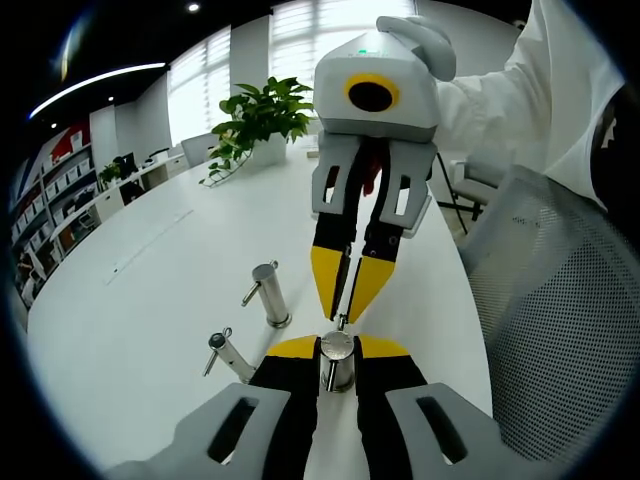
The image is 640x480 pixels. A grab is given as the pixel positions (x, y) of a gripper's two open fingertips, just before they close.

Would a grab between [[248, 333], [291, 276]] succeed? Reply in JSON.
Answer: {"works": true}

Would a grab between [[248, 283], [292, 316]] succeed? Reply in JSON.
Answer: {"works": true}

